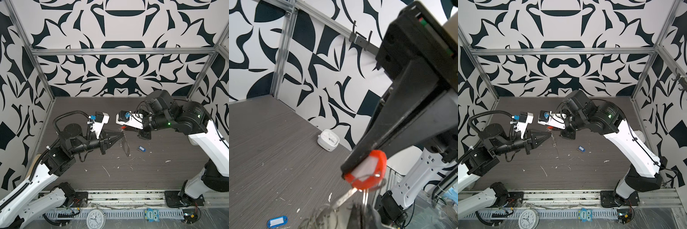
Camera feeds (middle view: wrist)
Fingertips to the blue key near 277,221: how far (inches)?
16.3
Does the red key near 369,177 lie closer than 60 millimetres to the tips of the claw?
Yes
